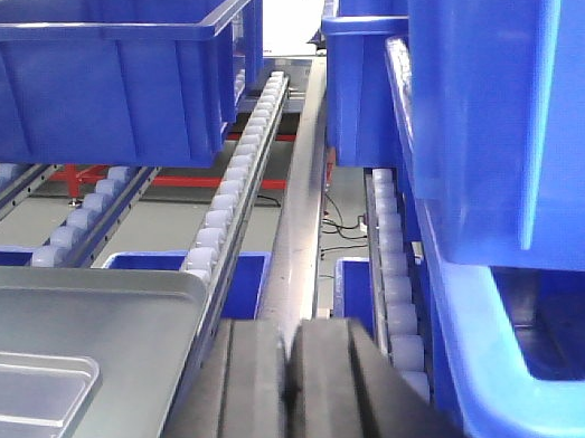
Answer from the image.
[request] How far is the point at (205,381) from where the picture was taken (inches)? Digits only.
[reply] 3
[request] Tell me how far into the scene the point at (133,368) sits, measured from the camera. Give it in inches. Digits only.
[reply] 14
[request] Is the point at (455,345) at a shallower depth than the point at (114,310)?
[reply] yes
